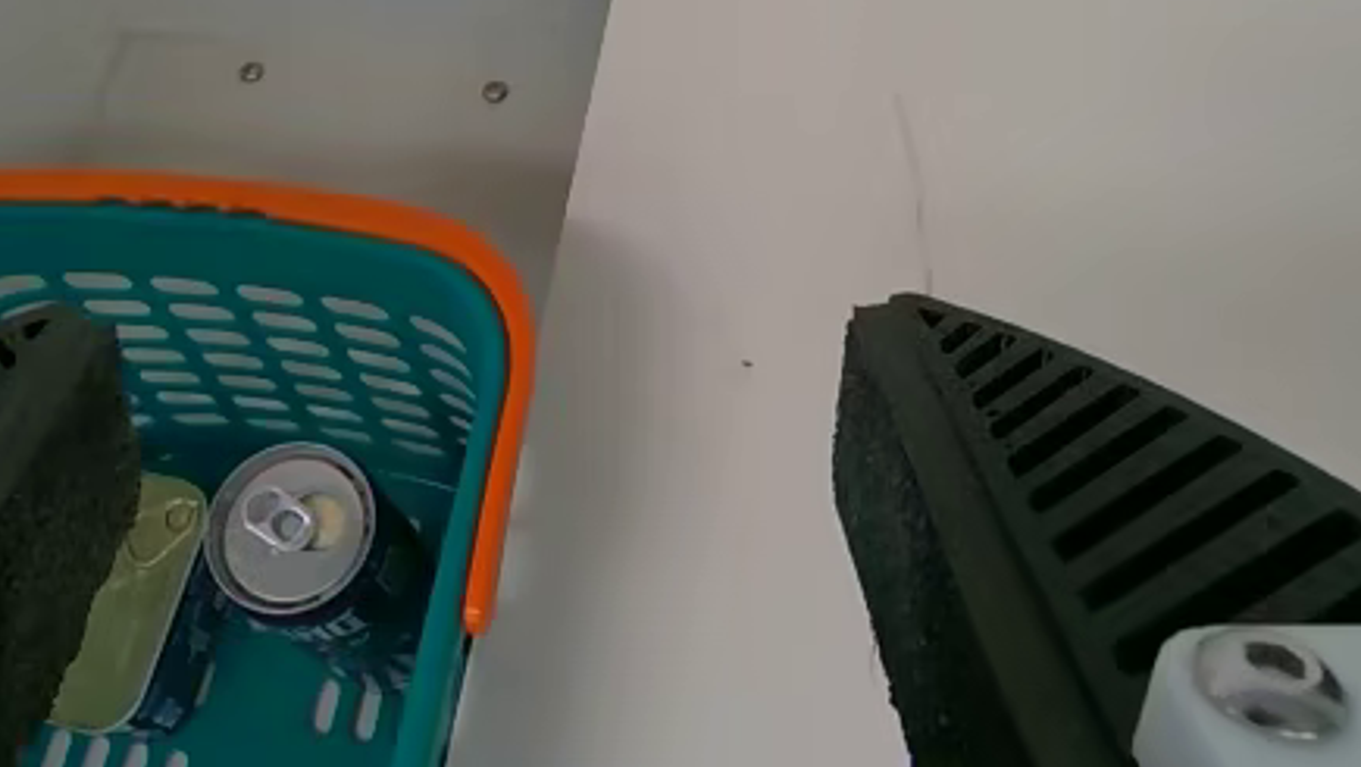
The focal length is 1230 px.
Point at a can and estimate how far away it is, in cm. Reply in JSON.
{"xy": [311, 555], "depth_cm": 37.5}
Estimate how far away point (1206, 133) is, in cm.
42.3
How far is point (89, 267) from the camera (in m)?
0.445
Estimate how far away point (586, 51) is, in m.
0.632
